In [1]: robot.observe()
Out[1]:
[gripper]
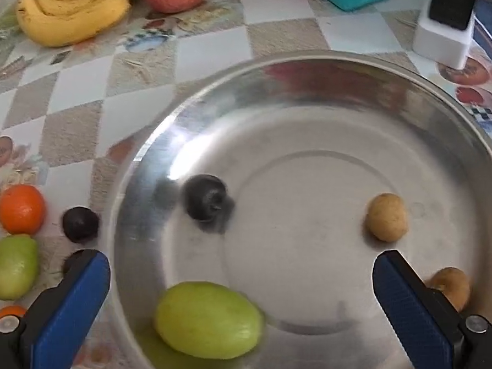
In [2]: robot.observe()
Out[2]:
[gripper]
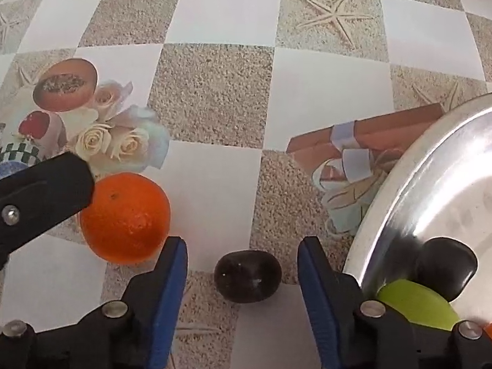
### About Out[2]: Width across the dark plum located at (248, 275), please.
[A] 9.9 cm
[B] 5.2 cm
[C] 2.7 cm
C

